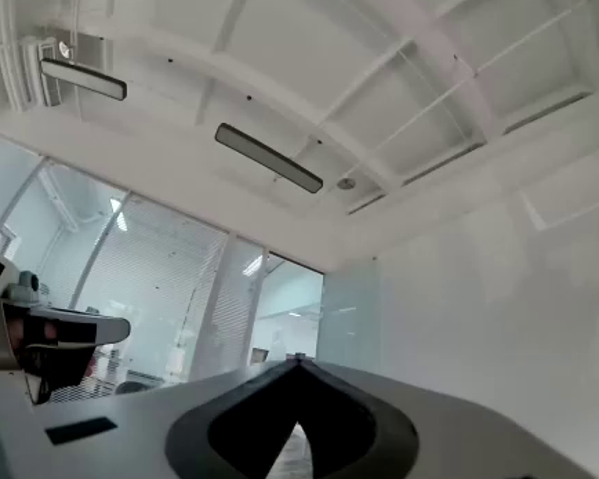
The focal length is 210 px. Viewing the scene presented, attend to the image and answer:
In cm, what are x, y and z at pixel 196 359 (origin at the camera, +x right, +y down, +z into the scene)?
(-95.5, 108.5, 162.9)

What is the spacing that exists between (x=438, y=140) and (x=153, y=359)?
12.892ft

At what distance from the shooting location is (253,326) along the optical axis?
2071 mm

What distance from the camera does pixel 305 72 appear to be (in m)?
1.962

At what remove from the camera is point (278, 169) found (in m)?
2.097

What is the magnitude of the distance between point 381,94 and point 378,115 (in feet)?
0.854

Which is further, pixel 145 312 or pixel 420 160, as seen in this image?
pixel 420 160

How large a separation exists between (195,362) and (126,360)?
609mm

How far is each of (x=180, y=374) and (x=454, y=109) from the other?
154.55 inches

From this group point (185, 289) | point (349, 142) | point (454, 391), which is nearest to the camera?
point (454, 391)

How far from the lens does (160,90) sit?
7.124 feet

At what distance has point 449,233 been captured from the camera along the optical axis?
182.7 centimetres

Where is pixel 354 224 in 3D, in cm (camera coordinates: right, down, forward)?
(93.5, -26.7, 351.3)

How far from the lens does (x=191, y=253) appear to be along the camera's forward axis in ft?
6.580

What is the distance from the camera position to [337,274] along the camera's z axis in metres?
2.705

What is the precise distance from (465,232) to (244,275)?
232.1 centimetres

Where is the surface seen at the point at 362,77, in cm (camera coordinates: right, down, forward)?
(64.1, -171.3, 186.8)

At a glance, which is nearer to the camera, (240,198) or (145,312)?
(145,312)

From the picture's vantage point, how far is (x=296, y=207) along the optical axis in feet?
10.139

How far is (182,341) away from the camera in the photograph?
1.631m

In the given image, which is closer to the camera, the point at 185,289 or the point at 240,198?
the point at 185,289

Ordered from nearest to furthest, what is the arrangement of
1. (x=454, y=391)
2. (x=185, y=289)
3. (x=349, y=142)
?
(x=454, y=391) → (x=185, y=289) → (x=349, y=142)

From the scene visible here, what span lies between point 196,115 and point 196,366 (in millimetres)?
3015
